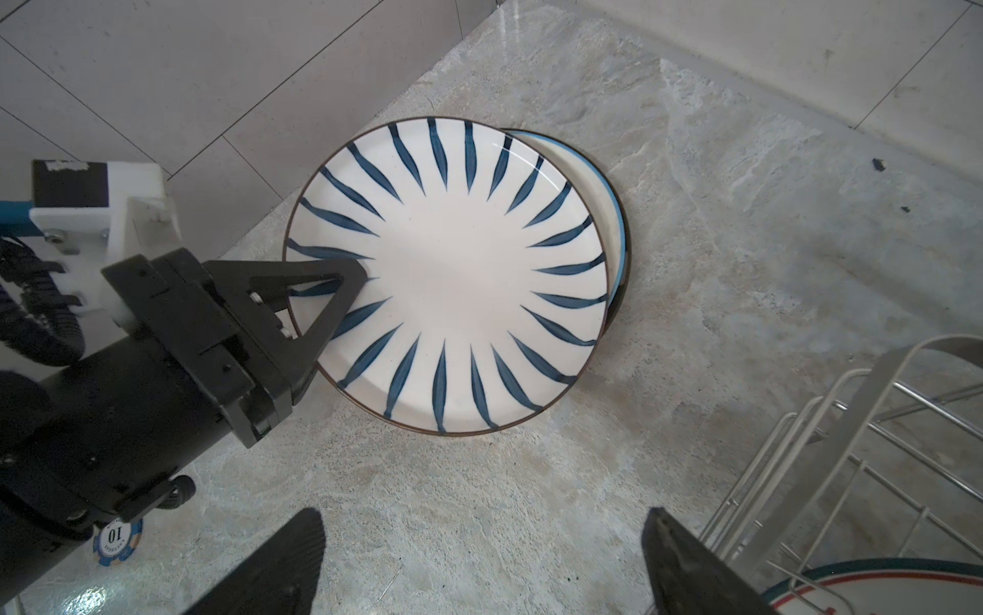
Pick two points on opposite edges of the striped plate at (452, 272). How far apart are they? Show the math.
True size ≈ 20.6 cm
Edge pixels: (423, 432), (483, 123)
Apparent size = √((483 - 423)² + (432 - 123)²) = 315 px
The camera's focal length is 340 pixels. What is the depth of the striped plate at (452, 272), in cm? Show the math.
Distance = focal length · true size / apparent size = 340 · 20.6 / 315 = 22.2 cm
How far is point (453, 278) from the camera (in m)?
0.243
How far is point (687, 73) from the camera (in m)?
0.322
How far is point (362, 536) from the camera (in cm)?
24.6
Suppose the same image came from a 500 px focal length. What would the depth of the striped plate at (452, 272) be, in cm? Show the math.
Distance = focal length · true size / apparent size = 500 · 20.6 / 315 = 32.7 cm
